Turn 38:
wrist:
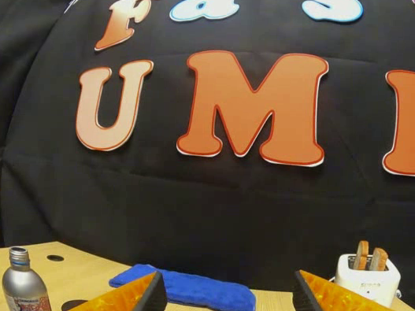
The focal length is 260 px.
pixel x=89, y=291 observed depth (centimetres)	46.4
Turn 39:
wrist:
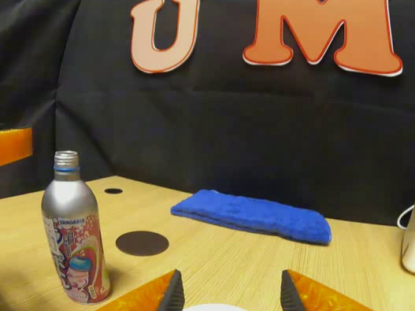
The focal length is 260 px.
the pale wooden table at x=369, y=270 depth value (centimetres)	31.0
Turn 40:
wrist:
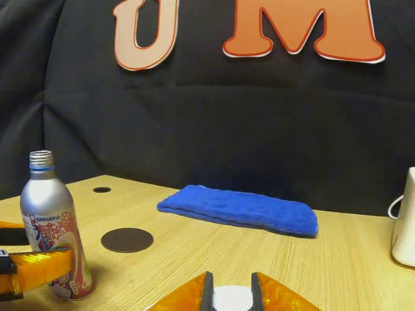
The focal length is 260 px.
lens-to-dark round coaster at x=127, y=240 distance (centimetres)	41.0
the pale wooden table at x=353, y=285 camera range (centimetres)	25.7
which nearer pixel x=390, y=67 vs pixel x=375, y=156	pixel x=390, y=67
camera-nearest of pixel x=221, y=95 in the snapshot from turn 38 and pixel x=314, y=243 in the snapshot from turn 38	pixel x=314, y=243 in the snapshot from turn 38
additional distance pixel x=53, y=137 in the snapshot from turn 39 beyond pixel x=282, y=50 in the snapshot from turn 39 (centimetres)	36.5
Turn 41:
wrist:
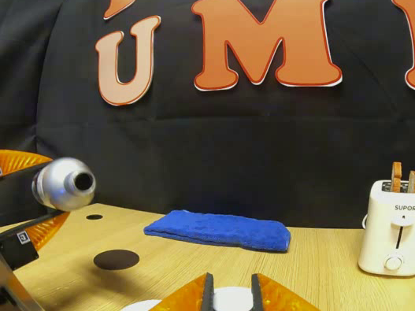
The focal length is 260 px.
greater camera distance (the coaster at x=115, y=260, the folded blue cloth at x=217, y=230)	folded blue cloth
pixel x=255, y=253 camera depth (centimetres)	47.2
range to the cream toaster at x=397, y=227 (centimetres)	27.6
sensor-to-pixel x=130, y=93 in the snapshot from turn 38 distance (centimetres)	70.2
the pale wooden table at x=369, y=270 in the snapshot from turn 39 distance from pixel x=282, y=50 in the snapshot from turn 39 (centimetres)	53.8
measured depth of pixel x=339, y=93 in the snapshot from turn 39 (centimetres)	47.2
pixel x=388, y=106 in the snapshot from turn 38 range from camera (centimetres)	46.4
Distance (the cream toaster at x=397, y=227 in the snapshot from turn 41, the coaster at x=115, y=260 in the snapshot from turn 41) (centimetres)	50.9
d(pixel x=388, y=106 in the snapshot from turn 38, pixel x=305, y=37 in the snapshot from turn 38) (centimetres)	29.8
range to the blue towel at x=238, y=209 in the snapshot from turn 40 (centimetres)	52.5
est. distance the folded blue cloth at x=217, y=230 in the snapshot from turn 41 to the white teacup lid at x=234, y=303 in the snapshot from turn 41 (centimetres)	46.7
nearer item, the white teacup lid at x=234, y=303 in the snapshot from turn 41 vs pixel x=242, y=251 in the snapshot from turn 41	white teacup lid at x=234, y=303 in the snapshot from turn 41
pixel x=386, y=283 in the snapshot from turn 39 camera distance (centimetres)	26.1
